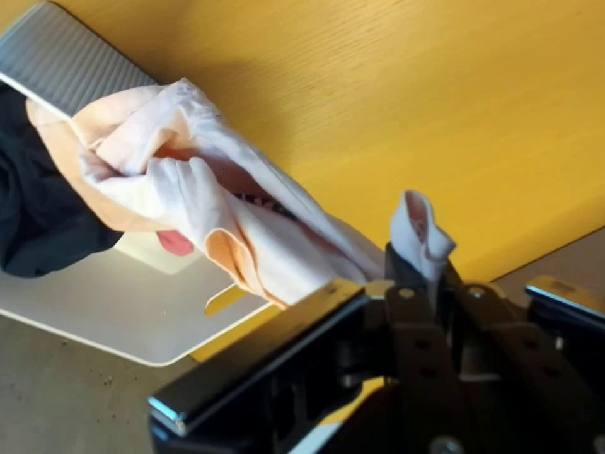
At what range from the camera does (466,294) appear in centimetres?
12.6

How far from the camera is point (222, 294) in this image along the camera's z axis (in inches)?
29.06

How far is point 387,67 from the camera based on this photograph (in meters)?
0.53

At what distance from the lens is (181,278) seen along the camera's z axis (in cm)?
75.3

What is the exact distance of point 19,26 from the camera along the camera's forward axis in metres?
0.42

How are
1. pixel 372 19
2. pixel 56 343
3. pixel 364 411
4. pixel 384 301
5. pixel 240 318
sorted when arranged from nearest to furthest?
pixel 364 411 < pixel 384 301 < pixel 372 19 < pixel 240 318 < pixel 56 343

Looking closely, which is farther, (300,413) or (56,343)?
(56,343)

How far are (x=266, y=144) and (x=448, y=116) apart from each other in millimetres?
236

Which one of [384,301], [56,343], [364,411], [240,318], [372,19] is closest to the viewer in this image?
[364,411]

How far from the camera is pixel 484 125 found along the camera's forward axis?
0.59 metres

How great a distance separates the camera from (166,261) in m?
0.74

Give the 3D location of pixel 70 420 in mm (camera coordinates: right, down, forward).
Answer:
(-324, 273, 678)

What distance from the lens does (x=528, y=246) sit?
2.530 feet

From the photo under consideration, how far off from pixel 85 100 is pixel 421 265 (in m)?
0.37

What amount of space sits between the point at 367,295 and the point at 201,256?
25.79 inches

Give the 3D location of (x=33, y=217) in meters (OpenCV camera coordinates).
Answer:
(-0.305, -0.010, 0.553)

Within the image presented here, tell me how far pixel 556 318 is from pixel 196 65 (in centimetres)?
48.9

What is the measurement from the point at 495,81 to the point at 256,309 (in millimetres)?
414

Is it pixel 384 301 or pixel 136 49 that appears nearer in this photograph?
pixel 384 301

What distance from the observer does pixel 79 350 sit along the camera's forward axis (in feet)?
2.43

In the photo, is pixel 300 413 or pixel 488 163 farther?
pixel 488 163

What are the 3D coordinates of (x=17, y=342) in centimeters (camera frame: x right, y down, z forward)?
(-38.2, 15.7, 65.8)

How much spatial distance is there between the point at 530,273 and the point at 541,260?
30mm
